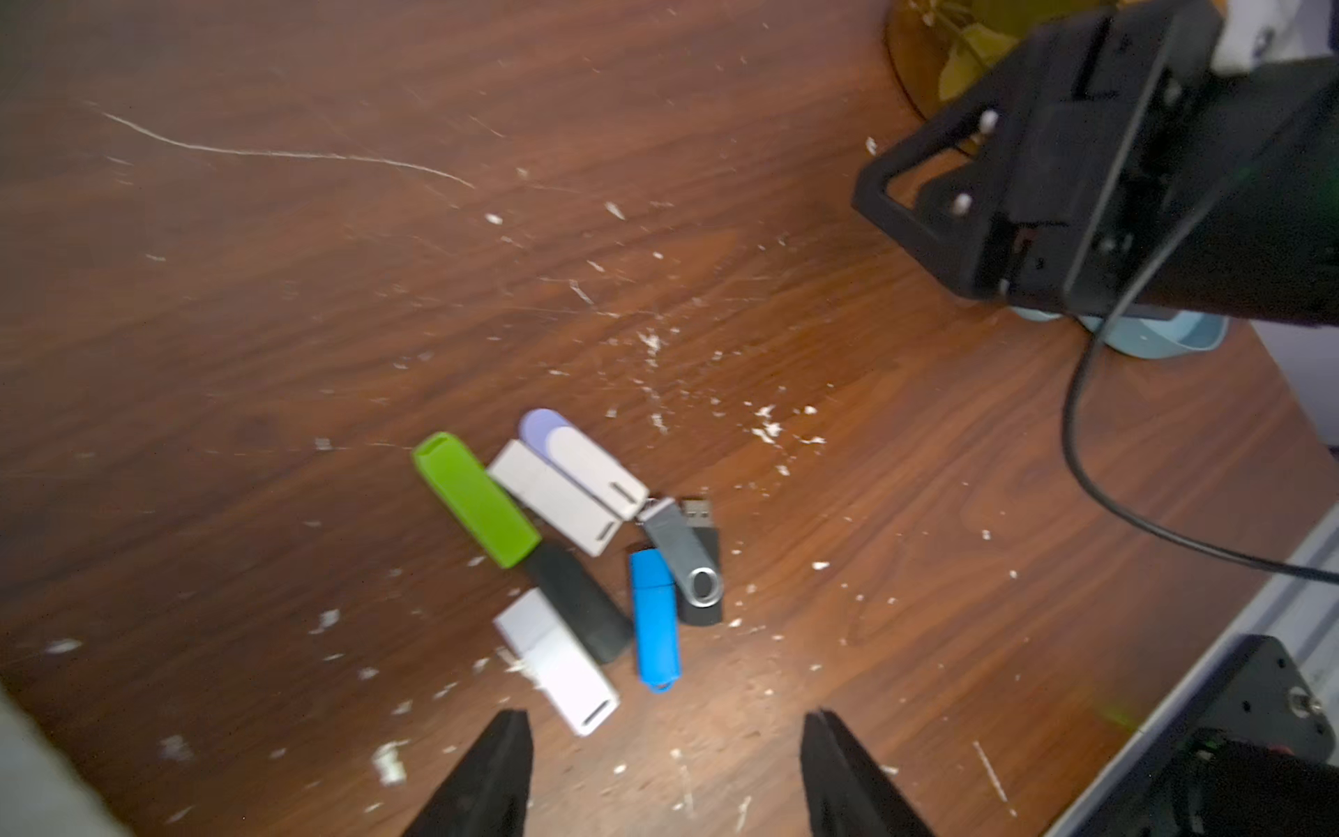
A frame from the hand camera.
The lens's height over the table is 0.21 m.
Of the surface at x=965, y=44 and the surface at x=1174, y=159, the surface at x=965, y=44 is lower.
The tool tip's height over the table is 0.11 m.
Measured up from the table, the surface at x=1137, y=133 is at 0.14 m.
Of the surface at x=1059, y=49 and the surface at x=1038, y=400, the surface at x=1038, y=400 is lower.
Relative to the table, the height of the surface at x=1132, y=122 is 0.14 m.
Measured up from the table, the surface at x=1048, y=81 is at 0.13 m.
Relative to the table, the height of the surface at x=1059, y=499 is 0.00 m.
